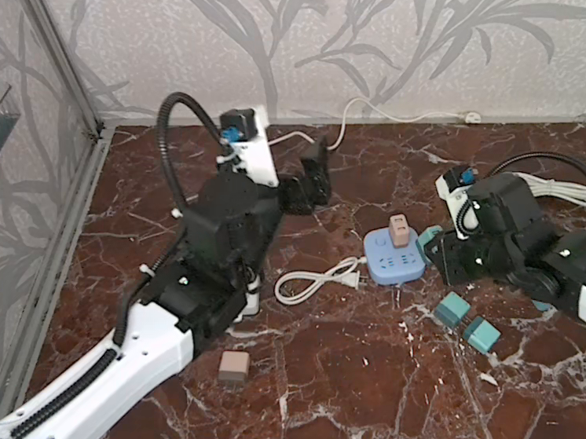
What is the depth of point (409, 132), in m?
1.235
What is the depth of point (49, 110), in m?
1.134
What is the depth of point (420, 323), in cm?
95.6
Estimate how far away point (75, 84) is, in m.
1.171
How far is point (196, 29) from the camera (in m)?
1.111
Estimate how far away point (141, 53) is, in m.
1.152
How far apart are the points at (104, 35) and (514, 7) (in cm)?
78.5
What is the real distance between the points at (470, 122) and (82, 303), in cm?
83.9
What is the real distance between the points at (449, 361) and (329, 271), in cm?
24.9
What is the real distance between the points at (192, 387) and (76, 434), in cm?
45.7
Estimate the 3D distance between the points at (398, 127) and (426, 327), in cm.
46.8
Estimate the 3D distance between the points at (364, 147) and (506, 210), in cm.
61.0
